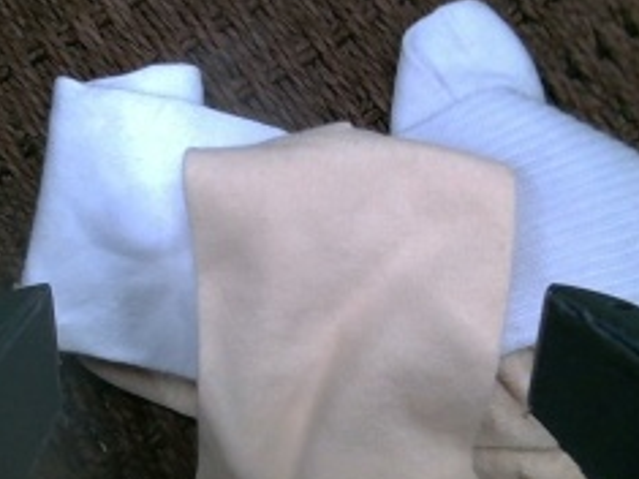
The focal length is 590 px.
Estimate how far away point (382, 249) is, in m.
0.140
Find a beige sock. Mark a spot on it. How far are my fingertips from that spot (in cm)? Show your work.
Where the fingertips would meet: pixel (287, 322), depth ≈ 11.2 cm
Beige sock: pixel (352, 221), depth ≈ 14.1 cm
Forward = object depth − fingertip depth = 14.1 − 11.2 = 2.9 cm
Right of the fingertips ≈ 1.8 cm
Down from the fingertips ≈ -2.2 cm
Straight-line distance = √(forward² + right² + down²) = √(2.9² + 1.8² + (-2.2)²) = 4.1 cm
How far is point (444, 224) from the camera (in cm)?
14.1
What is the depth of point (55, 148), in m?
0.173
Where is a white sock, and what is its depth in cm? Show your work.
Pixel: (107, 254)
Edges: (112, 357), (178, 65)
Apparent span = √((178 − 112)² + (357 − 65)²) = 299 px
Actual span ≈ 9.0 cm
Depth = focal length × actual span / apparent span = 590 × 9.0 / 299 = 17.8 cm
